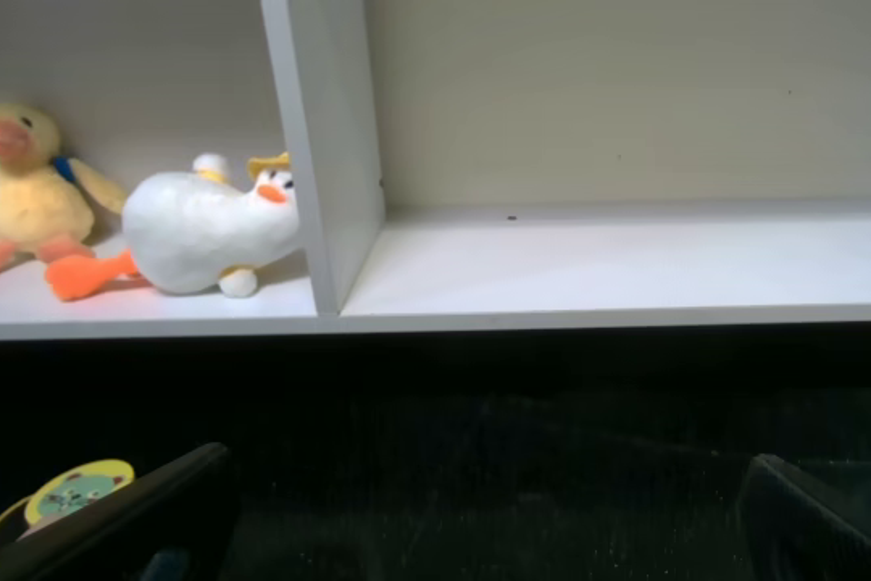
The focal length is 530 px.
**Question:** If the two vertical halves of the frame changed places, would the white plush duck @ (207, 233) be found to the left of the centre line?
**Answer:** no

**Question:** With the camera held level facing north, which way from centre lies the white plush duck @ (207, 233), east or west?
**Answer:** west

**Question:** If the gripper slid straight sideways into the yellow plush duck @ (34, 210), which side of the yellow plush duck @ (34, 210), as the camera sees it, would take the hit, right or left?
**Answer:** right

**Question:** If the yellow plush duck @ (34, 210) were pushed to the left in the image, would it end up nearer the photo's centre?
**Answer:** no

